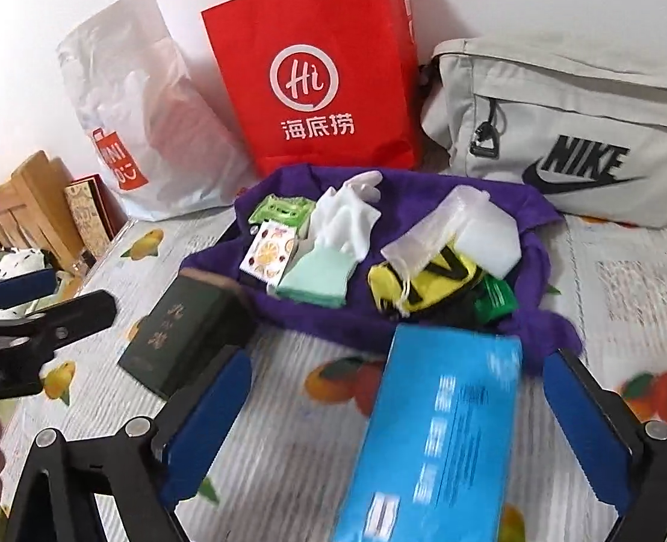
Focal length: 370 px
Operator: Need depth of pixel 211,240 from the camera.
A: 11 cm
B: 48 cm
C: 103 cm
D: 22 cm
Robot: B
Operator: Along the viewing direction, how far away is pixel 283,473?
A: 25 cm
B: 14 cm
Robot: A
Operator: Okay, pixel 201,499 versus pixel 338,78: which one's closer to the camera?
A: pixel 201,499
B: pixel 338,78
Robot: A
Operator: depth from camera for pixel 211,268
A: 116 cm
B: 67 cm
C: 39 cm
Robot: C
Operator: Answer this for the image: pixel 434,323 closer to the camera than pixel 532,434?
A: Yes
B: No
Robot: B
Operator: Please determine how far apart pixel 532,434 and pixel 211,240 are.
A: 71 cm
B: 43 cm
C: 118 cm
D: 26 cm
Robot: B
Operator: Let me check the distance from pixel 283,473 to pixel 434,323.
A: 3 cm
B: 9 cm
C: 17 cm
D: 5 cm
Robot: C
